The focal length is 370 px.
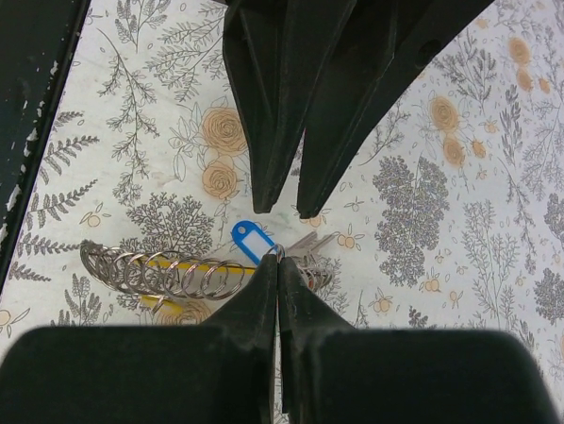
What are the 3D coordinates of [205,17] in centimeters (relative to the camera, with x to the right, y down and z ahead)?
(-6.2, -15.6, 29.8)

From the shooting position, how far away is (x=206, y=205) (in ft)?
0.873

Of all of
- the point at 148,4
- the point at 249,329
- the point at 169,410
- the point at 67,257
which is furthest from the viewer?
the point at 148,4

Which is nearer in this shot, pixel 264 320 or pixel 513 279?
pixel 264 320

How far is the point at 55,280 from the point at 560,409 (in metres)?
0.466

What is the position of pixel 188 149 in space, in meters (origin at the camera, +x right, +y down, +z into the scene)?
(-0.068, -0.045, 0.270)

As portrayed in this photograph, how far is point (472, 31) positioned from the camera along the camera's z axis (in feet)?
1.419

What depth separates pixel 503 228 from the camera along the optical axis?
0.384 metres

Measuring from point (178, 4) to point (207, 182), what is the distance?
0.146 m

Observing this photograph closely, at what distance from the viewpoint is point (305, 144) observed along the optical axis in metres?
0.168

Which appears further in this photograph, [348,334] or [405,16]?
[405,16]

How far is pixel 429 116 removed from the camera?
0.375 meters

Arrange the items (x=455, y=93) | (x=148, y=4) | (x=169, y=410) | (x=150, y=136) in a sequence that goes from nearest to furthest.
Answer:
(x=169, y=410)
(x=150, y=136)
(x=148, y=4)
(x=455, y=93)

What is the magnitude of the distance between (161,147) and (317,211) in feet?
0.493

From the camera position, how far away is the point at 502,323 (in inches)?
14.00

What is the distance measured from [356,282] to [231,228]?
0.112 m

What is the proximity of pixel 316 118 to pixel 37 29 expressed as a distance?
0.700ft

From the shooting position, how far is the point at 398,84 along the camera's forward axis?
132mm

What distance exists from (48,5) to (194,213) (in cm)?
17.3

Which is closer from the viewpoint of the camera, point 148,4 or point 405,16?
point 405,16

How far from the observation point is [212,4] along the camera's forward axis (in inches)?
11.93

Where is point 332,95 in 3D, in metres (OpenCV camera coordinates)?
(0.020, -0.047, 0.151)

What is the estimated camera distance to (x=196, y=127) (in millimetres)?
276
